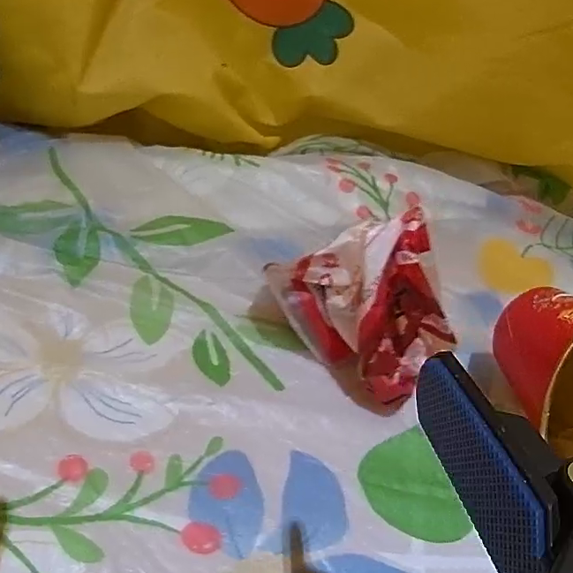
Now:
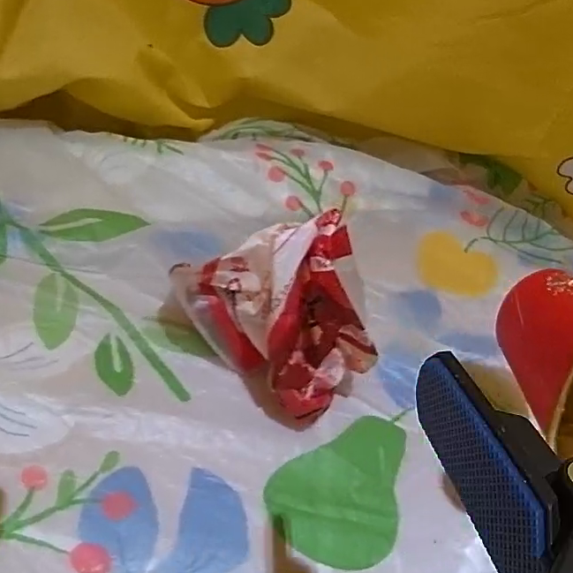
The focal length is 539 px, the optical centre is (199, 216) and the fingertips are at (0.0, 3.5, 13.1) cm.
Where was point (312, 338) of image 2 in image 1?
[397, 328]
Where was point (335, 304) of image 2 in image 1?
[420, 294]
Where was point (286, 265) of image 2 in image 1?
[376, 258]
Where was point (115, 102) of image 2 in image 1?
[191, 119]
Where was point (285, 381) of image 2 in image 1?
[375, 368]
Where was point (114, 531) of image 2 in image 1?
[222, 511]
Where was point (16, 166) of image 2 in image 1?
[100, 177]
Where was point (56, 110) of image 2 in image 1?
[132, 128]
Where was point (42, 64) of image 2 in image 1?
[125, 80]
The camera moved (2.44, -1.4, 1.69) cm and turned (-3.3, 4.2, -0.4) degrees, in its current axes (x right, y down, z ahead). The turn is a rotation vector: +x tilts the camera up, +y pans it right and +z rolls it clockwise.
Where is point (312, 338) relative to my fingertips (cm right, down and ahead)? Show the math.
Same point in image 1: (397, 328)
Lens distortion: large, but it mostly cancels out here
Corrected for the turn = (397, 328) rotated by (3.3, -4.2, 0.4) degrees = (351, 295)
Parallax in y = 295 - 338 = -43 px
Pixels from centre = 295 - 216 = 79 px
Depth = (focal length × move down - pixels from centre × move ahead) / parallax = (539 × (-1.4) - 79 × 1.69) / (-43) = (-754.6 - 133.51) / (-43) = -888.11 / (-43) = 20.7 cm
Right of the camera ≈ 4.5 cm
Down from the camera ≈ 4.8 cm
Offset = (right, down, depth) - fingertips = (4.5, 4.8, 20.7) - (0.0, 3.5, 13.1) = (4.5, 1.3, 7.6) cm
Is that point where the fingertips would close? no
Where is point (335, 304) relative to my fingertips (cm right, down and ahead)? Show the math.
Same point in image 1: (420, 294)
Lens distortion: too large to triangulate
Depth ≈ 21.0 cm
Right of the camera ≈ 5.5 cm
Down from the camera ≈ 3.5 cm
Offset = (right, down, depth) - fingertips = (5.5, 3.5, 21.0) - (0.0, 3.5, 13.1) = (5.5, 0.0, 7.9) cm
Is that point where the fingertips would close? no
